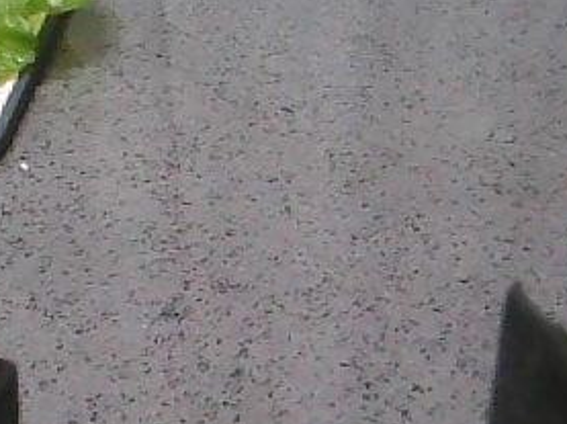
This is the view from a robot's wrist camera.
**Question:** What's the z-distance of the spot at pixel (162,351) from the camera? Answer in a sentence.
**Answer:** I'd say 33.7 cm.

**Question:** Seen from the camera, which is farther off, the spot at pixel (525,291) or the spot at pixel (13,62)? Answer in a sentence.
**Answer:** That's the spot at pixel (13,62).

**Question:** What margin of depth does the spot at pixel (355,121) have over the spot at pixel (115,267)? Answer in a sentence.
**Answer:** The spot at pixel (355,121) is farther by 7.4 cm.

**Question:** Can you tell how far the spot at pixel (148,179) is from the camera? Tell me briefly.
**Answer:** Around 41.1 cm.

